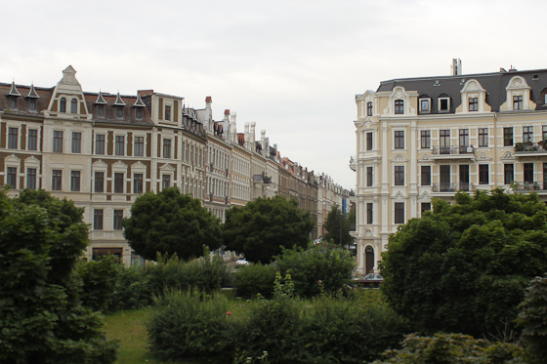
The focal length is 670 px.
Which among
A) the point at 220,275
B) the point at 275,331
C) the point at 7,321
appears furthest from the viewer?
the point at 220,275

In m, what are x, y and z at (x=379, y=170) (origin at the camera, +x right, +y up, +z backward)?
(8.72, 0.96, -54.96)

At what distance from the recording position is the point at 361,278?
157ft

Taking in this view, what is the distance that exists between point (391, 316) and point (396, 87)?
37.3m

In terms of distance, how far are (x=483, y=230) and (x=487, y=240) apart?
11.4 inches

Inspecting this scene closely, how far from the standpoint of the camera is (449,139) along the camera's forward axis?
178 ft

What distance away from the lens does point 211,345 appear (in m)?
21.8

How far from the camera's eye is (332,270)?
32271mm

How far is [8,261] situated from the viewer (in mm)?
9016

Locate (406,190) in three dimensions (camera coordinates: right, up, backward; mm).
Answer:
(10826, -717, -54248)

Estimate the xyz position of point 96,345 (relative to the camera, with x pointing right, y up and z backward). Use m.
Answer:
(-2.35, -2.18, -8.96)

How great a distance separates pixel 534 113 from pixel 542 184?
569 centimetres

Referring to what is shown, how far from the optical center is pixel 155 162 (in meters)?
58.2

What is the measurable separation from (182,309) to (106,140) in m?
36.9

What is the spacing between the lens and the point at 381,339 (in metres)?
20.6

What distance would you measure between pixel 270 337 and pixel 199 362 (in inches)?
105

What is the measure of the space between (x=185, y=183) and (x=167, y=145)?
178 inches

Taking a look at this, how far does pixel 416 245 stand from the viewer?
19908 mm

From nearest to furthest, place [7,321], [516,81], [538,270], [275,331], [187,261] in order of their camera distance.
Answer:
[7,321] → [538,270] → [275,331] → [187,261] → [516,81]

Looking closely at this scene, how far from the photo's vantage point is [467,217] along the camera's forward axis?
2006cm

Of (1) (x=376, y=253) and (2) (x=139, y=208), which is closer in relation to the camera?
(2) (x=139, y=208)

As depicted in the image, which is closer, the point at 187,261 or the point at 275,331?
the point at 275,331

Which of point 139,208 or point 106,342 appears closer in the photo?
point 106,342
